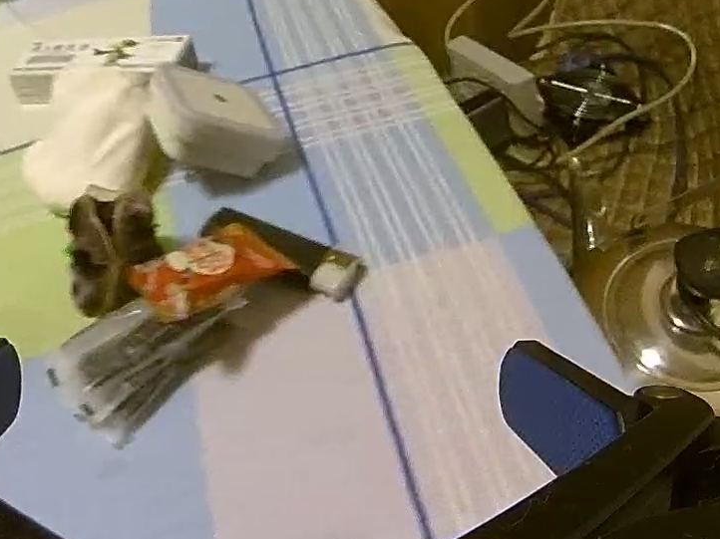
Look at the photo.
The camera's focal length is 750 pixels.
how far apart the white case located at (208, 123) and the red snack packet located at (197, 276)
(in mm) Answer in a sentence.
In the real scene, the white case located at (208, 123) and the red snack packet located at (197, 276) are separated by 97 mm, point to point.
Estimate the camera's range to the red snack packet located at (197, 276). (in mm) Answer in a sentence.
The red snack packet located at (197, 276) appears at a camera distance of 300 mm.
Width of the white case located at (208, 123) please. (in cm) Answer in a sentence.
The breadth of the white case located at (208, 123) is about 7.4 cm.
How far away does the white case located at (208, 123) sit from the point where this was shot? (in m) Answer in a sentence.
The white case located at (208, 123) is at a depth of 0.371 m.
